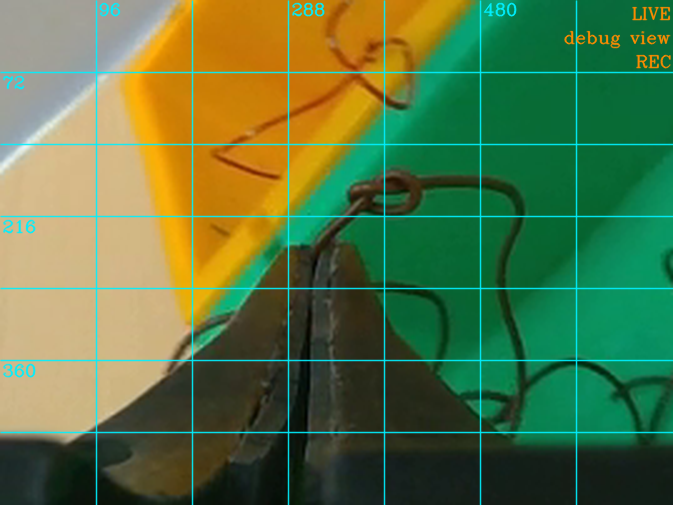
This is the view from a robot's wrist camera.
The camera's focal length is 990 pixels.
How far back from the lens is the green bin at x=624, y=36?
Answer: 0.233 meters
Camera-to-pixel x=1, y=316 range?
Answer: 0.554 meters
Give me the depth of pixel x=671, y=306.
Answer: 0.248 meters
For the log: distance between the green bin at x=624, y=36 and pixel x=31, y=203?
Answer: 0.423 meters
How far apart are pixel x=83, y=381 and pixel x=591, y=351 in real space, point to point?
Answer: 0.271 meters
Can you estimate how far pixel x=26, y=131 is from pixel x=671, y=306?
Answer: 0.442 meters
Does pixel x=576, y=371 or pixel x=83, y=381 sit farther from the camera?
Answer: pixel x=83, y=381
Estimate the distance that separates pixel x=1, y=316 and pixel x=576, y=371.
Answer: 0.382 meters
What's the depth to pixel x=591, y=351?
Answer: 0.261 meters
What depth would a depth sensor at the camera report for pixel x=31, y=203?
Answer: 0.576 meters
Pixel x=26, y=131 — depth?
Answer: 0.588 meters
